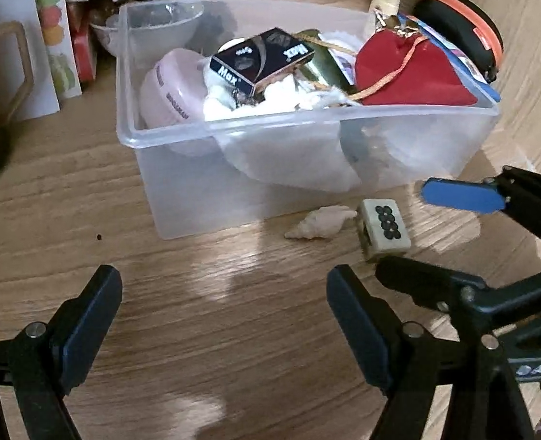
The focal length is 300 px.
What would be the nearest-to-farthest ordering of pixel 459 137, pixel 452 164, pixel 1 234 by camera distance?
pixel 1 234
pixel 459 137
pixel 452 164

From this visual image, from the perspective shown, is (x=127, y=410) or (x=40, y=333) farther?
(x=127, y=410)

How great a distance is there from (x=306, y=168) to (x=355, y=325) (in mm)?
74

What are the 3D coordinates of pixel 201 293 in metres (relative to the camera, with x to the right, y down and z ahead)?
(-0.031, 0.035, 0.133)

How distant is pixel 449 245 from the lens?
0.182m

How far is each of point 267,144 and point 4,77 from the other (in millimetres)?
185

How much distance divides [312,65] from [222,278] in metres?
0.135

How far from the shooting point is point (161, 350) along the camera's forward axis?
0.114m

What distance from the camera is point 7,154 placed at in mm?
145

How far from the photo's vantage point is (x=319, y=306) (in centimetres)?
14.2

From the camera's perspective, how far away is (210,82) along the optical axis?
0.434 feet

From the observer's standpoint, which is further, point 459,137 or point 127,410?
point 459,137

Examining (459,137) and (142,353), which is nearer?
(142,353)

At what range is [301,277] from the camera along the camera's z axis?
0.489 ft

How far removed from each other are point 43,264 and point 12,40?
141mm

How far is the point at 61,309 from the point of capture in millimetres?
71

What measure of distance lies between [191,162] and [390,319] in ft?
0.277

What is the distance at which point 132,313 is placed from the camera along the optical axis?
12.0cm

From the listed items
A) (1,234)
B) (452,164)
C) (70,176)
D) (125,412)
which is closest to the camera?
(125,412)

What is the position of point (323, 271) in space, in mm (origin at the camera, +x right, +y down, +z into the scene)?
(29, 27, 154)

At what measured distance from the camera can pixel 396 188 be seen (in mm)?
201

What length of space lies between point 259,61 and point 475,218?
208mm

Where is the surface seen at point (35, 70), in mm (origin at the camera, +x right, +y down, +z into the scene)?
(-163, -103, 141)
